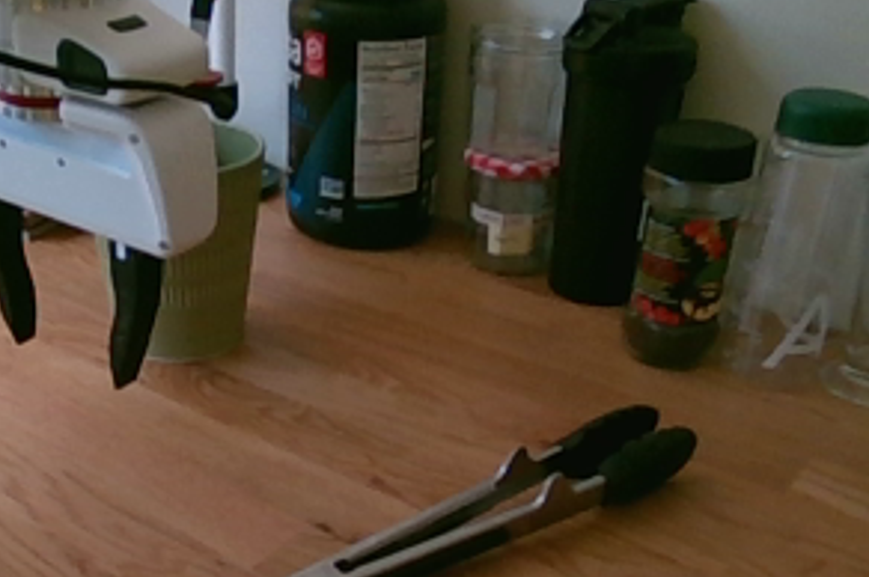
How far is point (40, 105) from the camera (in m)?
0.59
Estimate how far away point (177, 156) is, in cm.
57.1
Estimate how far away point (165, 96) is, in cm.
57.3
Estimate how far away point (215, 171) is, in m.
0.59
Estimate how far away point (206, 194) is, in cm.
59.4
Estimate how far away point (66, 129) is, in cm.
60.4
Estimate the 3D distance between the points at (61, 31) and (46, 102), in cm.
4.8
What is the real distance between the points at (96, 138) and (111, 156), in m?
0.01
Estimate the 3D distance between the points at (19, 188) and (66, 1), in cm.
11.8
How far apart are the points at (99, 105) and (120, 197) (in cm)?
5.0
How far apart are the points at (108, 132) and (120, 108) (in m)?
0.03
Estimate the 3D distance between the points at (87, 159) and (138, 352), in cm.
11.9
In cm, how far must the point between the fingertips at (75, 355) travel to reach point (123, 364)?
5.3
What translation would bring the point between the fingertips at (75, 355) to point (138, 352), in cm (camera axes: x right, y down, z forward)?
4.2, 0.0, -3.3
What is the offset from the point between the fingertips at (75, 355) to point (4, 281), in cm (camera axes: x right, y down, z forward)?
-4.1, -4.4, -0.7
